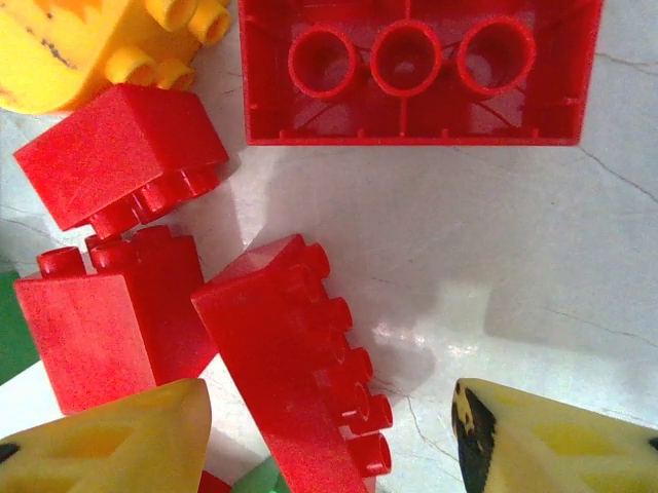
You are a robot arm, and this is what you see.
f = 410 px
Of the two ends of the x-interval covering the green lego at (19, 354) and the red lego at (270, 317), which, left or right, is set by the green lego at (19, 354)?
left

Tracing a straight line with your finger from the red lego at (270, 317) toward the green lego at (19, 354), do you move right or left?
left

